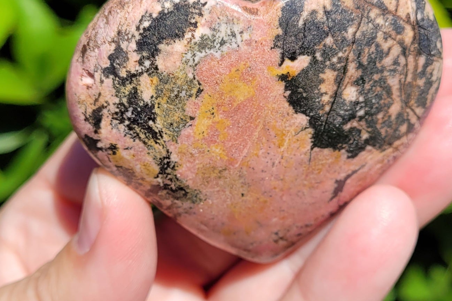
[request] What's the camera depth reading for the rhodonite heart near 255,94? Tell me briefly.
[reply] The depth is 131mm.
